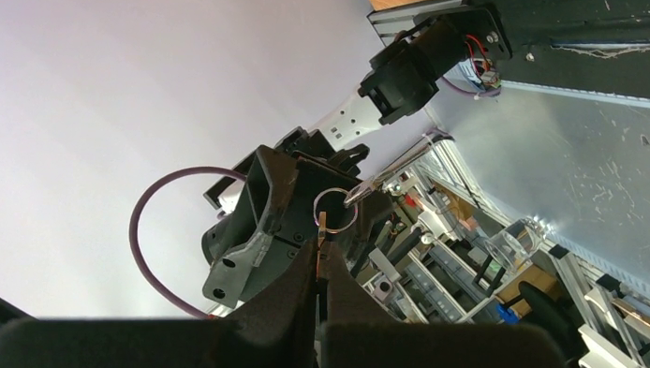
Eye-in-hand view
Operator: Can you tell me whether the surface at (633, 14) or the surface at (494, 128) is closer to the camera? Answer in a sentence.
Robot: Between the surface at (633, 14) and the surface at (494, 128), the one more in the foreground is the surface at (633, 14).
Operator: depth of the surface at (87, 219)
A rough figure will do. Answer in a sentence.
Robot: Seen from the camera, the surface at (87, 219) lies at a depth of 32 inches.
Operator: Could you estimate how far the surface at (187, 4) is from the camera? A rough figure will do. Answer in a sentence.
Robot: The surface at (187, 4) is at a depth of 29 inches.
